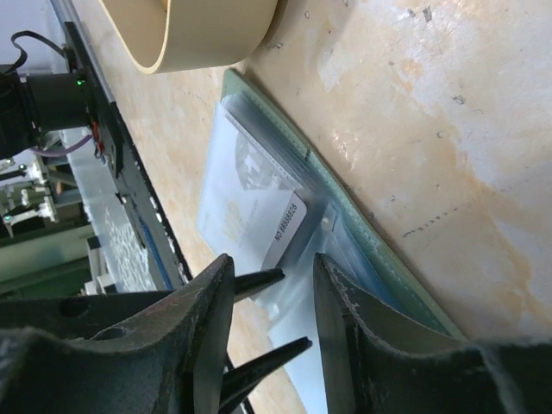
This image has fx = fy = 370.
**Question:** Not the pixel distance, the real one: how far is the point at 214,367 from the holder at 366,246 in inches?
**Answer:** 2.4 inches.

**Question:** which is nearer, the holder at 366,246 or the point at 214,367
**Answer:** The point at 214,367.

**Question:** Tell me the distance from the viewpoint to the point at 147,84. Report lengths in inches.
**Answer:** 11.4 inches.

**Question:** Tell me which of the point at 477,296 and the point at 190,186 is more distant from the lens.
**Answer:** The point at 190,186.

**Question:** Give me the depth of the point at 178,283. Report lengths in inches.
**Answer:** 14.4 inches.

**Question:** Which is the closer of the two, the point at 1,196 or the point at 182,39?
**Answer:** The point at 182,39.

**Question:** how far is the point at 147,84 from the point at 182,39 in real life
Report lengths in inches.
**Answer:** 7.5 inches.

